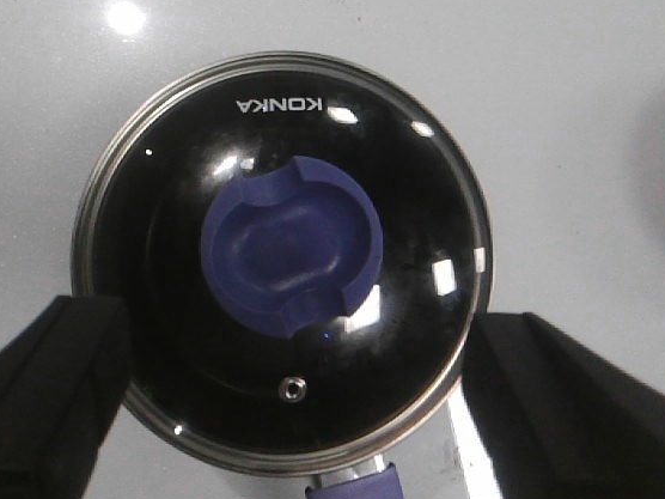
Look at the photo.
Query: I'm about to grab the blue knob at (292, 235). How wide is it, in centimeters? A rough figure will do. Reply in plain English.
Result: The span of the blue knob at (292, 235) from edge to edge is 6 cm.
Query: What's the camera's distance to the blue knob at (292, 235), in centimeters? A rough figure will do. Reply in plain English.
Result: The blue knob at (292, 235) has a depth from the camera of 20 cm.
